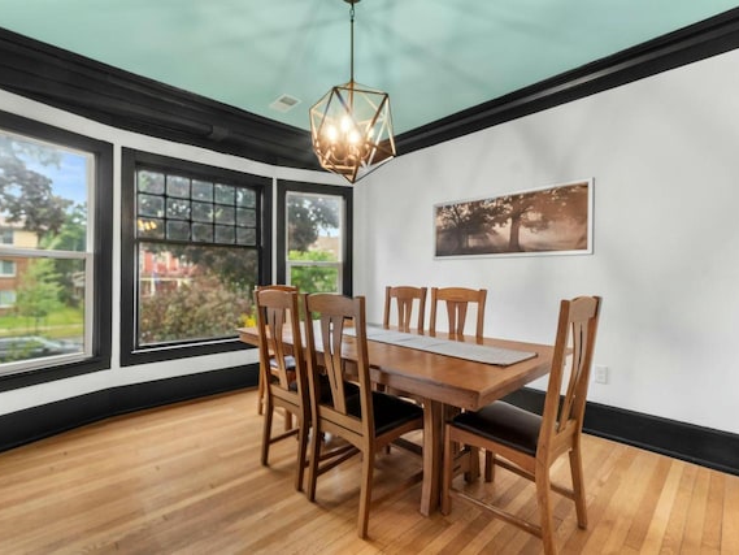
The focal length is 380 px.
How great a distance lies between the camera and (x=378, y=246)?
4.43 m

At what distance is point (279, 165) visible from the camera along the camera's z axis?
409cm

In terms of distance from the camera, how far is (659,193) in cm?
259

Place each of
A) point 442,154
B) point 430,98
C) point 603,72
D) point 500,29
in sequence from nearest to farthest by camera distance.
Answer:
point 500,29 → point 603,72 → point 430,98 → point 442,154

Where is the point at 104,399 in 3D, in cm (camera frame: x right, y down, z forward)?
(-213, 98, 296)

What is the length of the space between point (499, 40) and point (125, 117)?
9.56ft

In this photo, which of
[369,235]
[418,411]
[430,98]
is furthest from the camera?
[369,235]

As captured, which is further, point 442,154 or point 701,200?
point 442,154

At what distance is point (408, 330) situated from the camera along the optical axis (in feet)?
9.13

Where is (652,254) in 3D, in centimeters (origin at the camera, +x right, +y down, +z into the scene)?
(191, -16, 261)

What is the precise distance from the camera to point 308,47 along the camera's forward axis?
249 cm

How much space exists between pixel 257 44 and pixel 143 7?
2.14ft

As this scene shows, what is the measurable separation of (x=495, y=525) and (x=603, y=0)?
9.13ft

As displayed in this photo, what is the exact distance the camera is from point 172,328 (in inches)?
137

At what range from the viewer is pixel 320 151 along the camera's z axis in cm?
225

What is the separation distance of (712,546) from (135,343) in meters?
3.87

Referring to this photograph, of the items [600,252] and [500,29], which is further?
[600,252]

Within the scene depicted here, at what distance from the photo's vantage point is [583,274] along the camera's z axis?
115 inches

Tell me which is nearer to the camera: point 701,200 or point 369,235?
point 701,200

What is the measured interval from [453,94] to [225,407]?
131 inches

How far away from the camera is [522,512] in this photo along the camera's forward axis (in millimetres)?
1903

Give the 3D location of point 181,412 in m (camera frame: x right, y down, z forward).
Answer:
(-1.60, 1.15, 3.15)

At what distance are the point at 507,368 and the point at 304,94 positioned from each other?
2699mm
